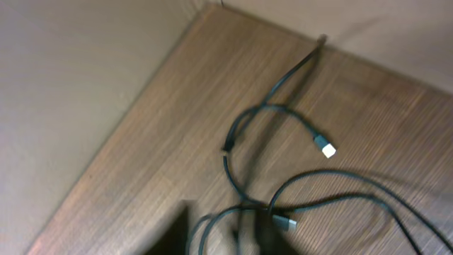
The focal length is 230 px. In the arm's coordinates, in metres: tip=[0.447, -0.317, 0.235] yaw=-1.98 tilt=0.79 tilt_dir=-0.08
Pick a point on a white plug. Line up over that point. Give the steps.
White plug: at (328, 149)
Where the gripper would land: (278, 204)
Error right in the image ≈ 0.071 m
Error up in the image ≈ 0.071 m
Image right, in the arm's axes = (cos(yaw), sin(yaw)) = (cos(-1.98), sin(-1.98)) = (-0.398, -0.917)
Image up, in the arm's axes = (-sin(yaw), cos(yaw)) = (0.917, -0.398)
Move = error right × image right + error up × image up = 0.071 × (-0.398, -0.917) + 0.071 × (0.917, -0.398) = (0.037, -0.093) m
Target = tip + move = (0.447, -0.317) + (0.037, -0.093) = (0.484, -0.410) m
Length of the move = √(0.037² + (-0.093)²) = 0.100 m
Lined up already (within 0.02 m)? 0.100 ≥ 0.02, so no
